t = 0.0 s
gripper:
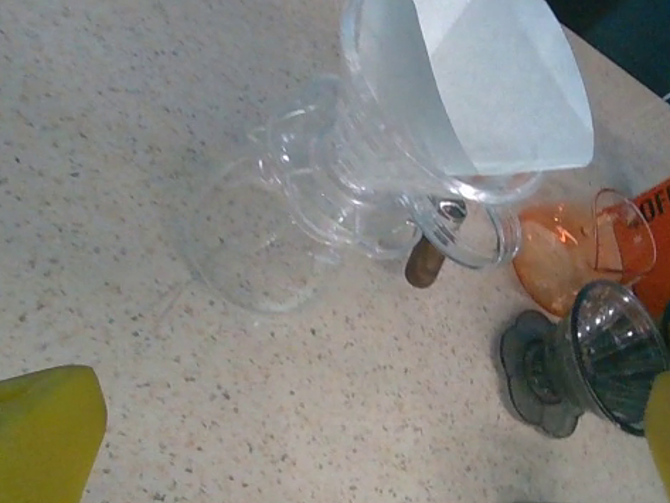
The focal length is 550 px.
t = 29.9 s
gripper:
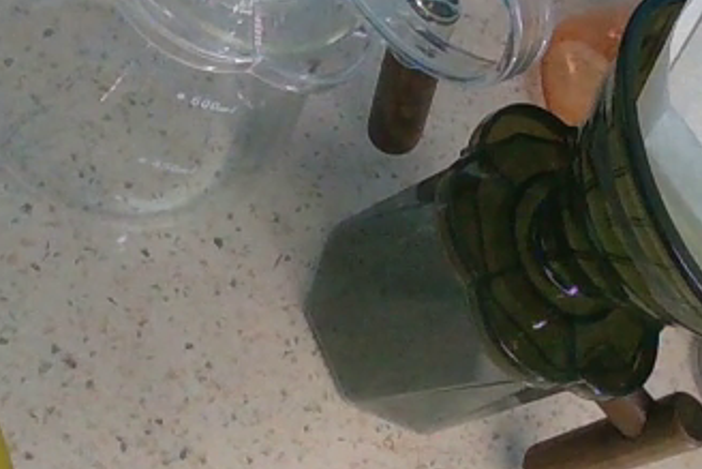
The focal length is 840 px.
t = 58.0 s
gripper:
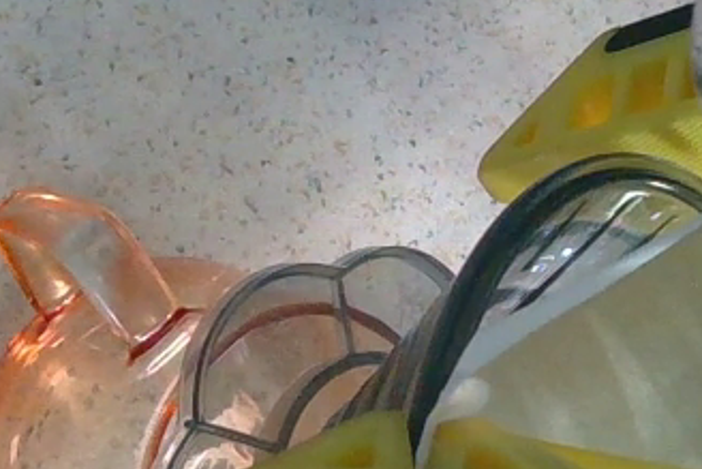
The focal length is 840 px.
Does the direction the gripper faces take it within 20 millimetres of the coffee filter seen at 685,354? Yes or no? no
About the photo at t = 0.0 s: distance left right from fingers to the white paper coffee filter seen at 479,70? About 44 millimetres to the right, I think.
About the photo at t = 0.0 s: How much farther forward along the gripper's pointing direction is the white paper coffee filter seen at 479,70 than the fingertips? Close to 165 millimetres.
